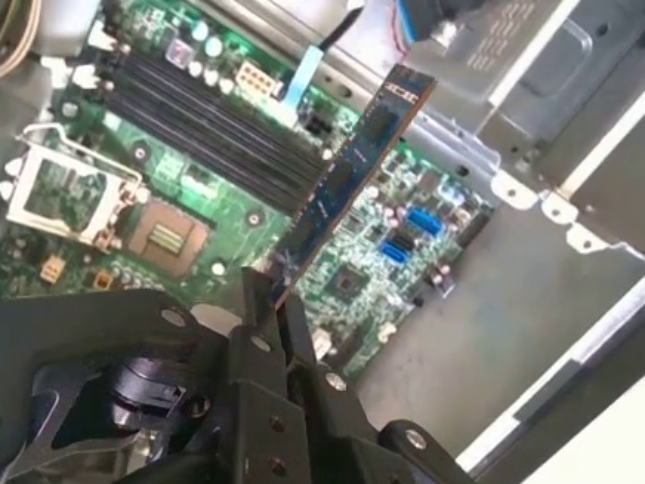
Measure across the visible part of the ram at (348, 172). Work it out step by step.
Actual size: about 5.4 cm
Edge pixels: (290, 258), (417, 73)
Apparent size = sqrt((417 - 290)^2 + (258 - 73)^2) = 224 px
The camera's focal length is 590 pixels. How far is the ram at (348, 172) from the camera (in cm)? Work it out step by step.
Depth = focal length * actual size / apparent size = 590 * 5.4 / 224 = 14.2 cm
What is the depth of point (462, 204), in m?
0.340
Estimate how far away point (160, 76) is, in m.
0.303
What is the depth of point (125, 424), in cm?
10.8
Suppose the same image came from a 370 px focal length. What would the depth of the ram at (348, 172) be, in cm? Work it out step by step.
Depth = focal length * actual size / apparent size = 370 * 5.4 / 224 = 8.9 cm
